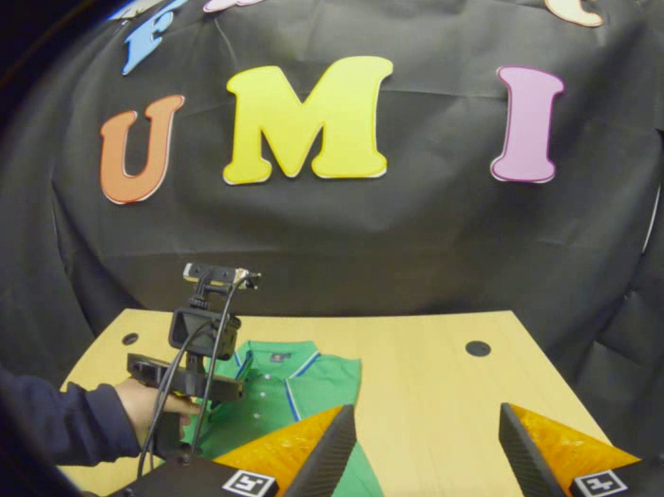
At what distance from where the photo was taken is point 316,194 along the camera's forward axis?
624mm

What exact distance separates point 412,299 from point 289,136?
1.646 feet

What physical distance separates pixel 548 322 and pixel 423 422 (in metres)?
0.538

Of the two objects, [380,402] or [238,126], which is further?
[238,126]

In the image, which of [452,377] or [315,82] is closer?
[452,377]

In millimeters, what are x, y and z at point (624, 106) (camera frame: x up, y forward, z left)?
(464, 417, -674)

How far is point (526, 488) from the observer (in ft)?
0.200

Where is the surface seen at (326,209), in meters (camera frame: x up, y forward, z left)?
(0.092, 0.629, 0.014)

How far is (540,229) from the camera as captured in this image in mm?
579

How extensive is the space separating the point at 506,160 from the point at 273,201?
49.9 centimetres

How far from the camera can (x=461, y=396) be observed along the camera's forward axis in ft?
1.365

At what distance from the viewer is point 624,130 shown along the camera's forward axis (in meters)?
0.440

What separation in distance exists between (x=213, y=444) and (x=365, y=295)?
491 mm

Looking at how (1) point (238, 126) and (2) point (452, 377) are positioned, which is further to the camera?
(1) point (238, 126)

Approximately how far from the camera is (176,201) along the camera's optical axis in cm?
65.4

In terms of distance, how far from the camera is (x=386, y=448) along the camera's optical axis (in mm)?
339

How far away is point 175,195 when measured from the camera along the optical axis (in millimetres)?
650
